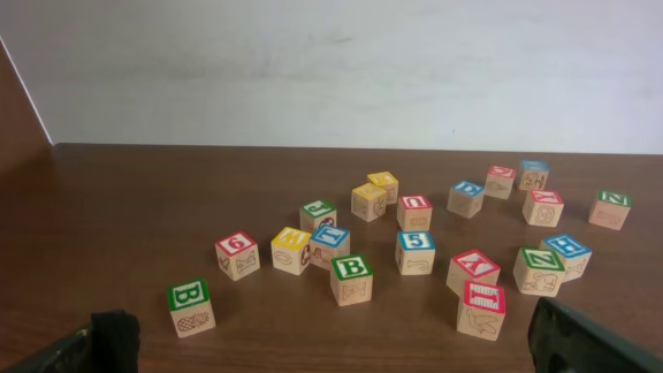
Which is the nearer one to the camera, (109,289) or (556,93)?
(109,289)

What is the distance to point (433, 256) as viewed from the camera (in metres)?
0.35

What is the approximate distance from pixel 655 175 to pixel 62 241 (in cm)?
77.2

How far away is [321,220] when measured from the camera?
398 mm

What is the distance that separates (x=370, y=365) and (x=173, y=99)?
520 millimetres

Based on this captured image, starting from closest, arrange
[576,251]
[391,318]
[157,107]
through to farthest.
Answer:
[391,318], [576,251], [157,107]

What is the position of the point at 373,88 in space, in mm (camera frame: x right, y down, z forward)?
(64, -150, 576)

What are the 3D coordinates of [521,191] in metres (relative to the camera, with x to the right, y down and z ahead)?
(0.250, 0.007, 0.495)

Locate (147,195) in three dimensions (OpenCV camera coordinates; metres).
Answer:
(-0.248, 0.012, 0.497)

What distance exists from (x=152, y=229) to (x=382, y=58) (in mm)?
391

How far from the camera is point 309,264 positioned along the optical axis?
0.37 meters

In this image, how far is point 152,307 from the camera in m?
0.32

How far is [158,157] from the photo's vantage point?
60.4cm

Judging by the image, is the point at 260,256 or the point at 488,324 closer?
the point at 488,324

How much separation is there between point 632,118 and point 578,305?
1.319 feet

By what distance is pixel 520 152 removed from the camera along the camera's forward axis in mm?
607

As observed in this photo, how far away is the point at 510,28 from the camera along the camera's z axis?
52.2 centimetres

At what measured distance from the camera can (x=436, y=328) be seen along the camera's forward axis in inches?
11.89

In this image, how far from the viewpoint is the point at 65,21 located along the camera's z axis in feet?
1.83

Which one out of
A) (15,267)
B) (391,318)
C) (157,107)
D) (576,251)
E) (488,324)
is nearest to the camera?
(488,324)

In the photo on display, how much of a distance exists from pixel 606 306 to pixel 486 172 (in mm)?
258

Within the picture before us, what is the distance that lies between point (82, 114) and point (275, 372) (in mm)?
592
